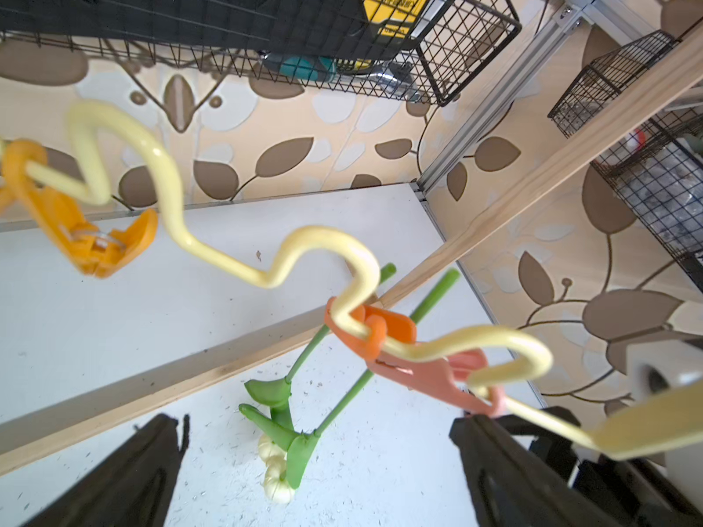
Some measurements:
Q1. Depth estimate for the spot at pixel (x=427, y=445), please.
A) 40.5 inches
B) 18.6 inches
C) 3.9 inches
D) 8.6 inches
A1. B

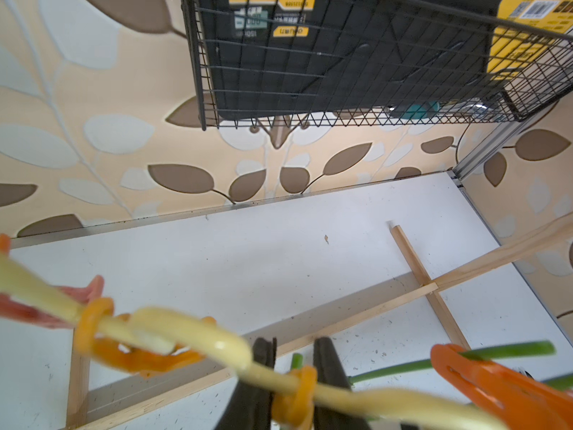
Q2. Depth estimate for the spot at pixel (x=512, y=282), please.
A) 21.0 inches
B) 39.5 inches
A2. A

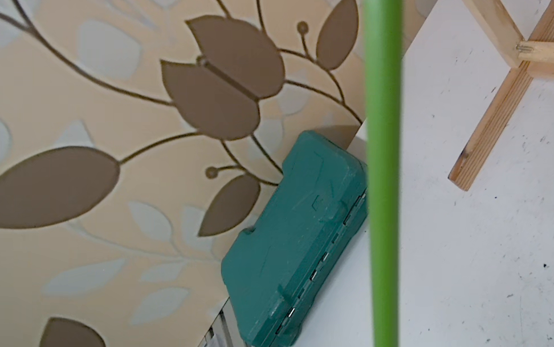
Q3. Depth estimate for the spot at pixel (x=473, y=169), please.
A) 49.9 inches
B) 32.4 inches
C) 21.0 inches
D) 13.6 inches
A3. D

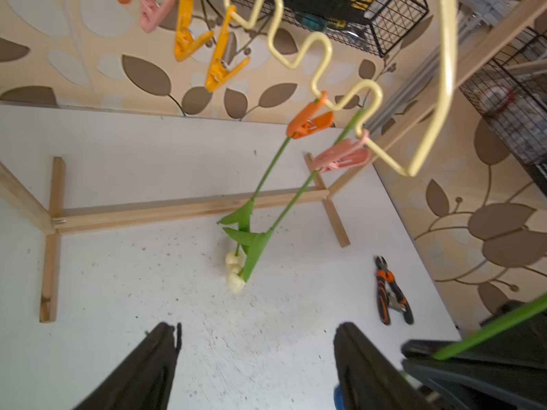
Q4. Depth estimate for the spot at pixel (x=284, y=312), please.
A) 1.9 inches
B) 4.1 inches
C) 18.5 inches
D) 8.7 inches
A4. C

